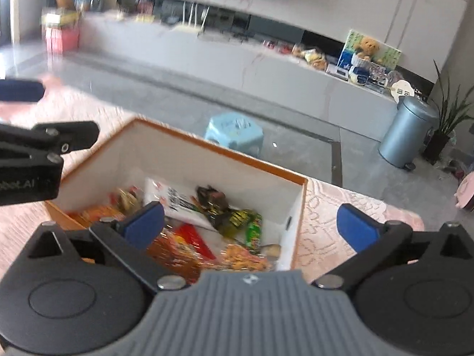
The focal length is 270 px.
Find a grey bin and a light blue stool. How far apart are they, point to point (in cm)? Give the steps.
Grey bin: pixel (406, 133), depth ≈ 137.5 cm
Light blue stool: pixel (233, 129), depth ≈ 111.8 cm
Gap in the image plane ≈ 96.4 cm
Depth gap = 137.5 - 111.8 = 25.7 cm
Distance = √(gap in the image plane² + depth gap²) = √(96.4² + 25.7²) = 99.8 cm
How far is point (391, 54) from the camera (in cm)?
157.0
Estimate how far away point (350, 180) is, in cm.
127.5
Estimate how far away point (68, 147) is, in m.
0.123
